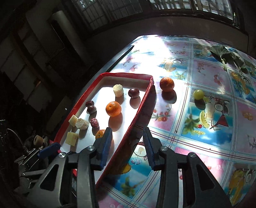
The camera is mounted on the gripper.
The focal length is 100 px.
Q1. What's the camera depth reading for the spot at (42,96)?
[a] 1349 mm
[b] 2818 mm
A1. [a]

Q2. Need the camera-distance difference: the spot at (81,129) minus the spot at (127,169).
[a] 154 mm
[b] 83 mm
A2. [b]

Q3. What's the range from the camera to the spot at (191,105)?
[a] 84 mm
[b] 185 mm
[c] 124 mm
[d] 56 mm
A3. [b]

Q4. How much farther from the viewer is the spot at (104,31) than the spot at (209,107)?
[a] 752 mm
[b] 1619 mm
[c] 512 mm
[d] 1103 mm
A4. [d]

